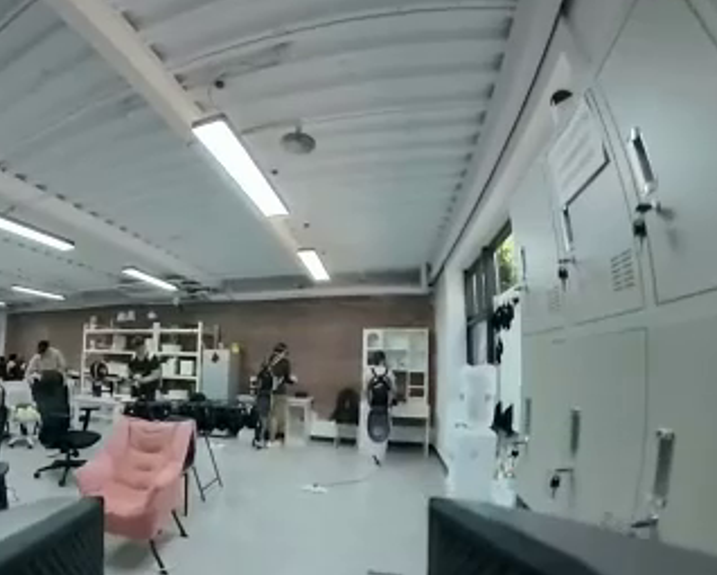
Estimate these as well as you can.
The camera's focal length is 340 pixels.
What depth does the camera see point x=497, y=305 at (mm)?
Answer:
Depth: 3532 mm.
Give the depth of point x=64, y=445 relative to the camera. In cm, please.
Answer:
Close to 226.4 cm.
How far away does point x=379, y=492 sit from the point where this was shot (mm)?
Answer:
It's 3106 mm away.
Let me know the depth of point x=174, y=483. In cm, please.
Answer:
That's 163.1 cm.
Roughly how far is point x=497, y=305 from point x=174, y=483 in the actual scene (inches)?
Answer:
129.1 in or so.
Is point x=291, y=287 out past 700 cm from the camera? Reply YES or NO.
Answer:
NO.
